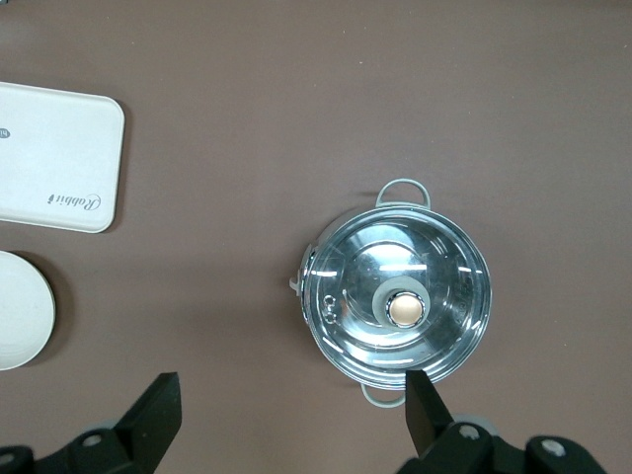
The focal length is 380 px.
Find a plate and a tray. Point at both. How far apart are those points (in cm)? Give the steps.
Plate: at (20, 311), depth ~ 62.5 cm
Tray: at (54, 159), depth ~ 61.7 cm
Gap across the image ~ 25.7 cm
Depth gap = 62.5 - 61.7 = 0.8 cm
Distance = sqrt(gap across the image**2 + depth gap**2) = sqrt(25.7**2 + 0.8**2) = 25.7 cm
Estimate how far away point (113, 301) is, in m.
0.636
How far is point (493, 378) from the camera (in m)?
0.632
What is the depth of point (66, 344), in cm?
64.2
